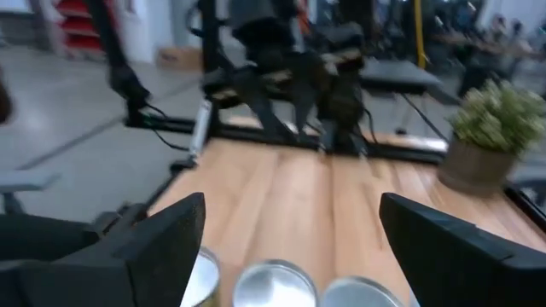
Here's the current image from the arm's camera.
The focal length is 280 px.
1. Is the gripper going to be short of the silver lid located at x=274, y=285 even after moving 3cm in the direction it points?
yep
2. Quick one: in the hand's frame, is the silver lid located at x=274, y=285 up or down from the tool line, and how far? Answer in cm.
12.1cm down
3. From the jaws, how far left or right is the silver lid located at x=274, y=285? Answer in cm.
0.8cm left
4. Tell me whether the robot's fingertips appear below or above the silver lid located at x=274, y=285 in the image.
above
